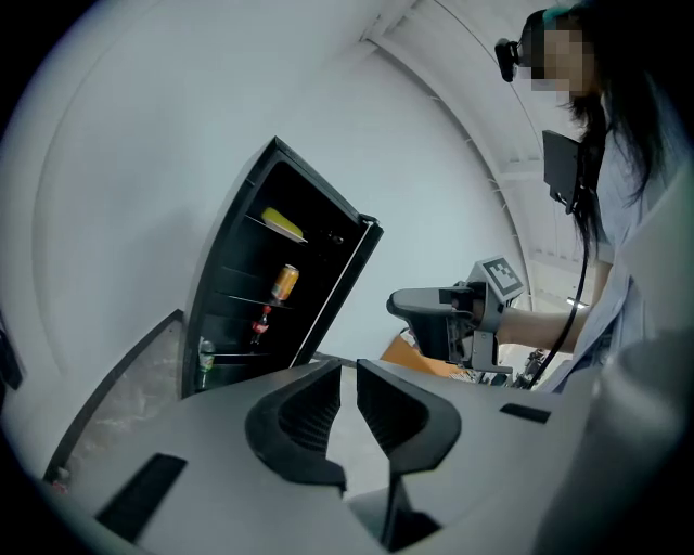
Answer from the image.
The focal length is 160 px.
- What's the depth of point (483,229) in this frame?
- 1535 mm
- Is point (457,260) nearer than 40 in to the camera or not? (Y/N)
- N
